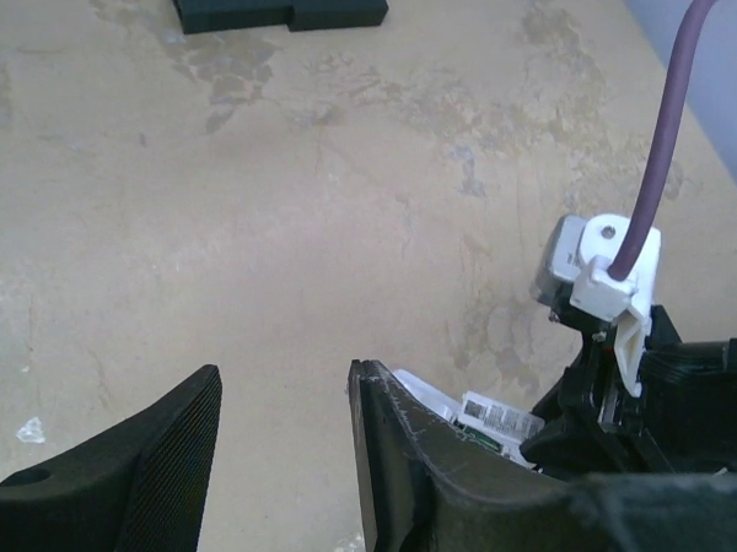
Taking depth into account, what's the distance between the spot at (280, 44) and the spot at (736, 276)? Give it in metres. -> 0.546 metres
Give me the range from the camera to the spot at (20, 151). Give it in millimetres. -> 375 millimetres
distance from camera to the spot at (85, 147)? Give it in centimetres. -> 39.4 centimetres
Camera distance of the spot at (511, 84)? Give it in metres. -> 0.583 metres
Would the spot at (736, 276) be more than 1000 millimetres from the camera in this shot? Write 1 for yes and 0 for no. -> 0
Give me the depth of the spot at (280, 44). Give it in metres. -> 0.491 metres
